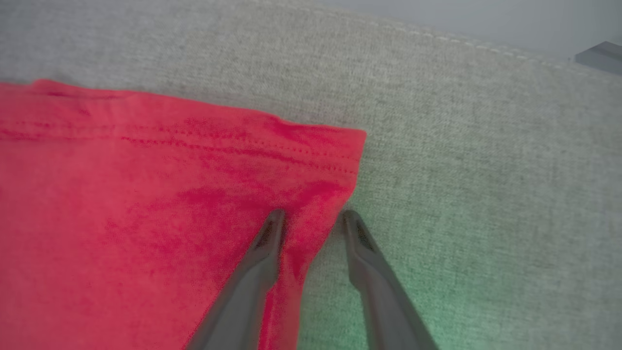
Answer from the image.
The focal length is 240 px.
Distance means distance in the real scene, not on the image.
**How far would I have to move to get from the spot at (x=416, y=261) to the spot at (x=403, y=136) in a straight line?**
Approximately 58 millimeters.

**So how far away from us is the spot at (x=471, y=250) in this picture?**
Approximately 101 millimeters.

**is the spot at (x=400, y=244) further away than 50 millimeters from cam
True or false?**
True.

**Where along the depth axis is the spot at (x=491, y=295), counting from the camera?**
Approximately 102 millimeters.

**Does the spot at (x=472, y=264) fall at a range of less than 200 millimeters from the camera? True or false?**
True.

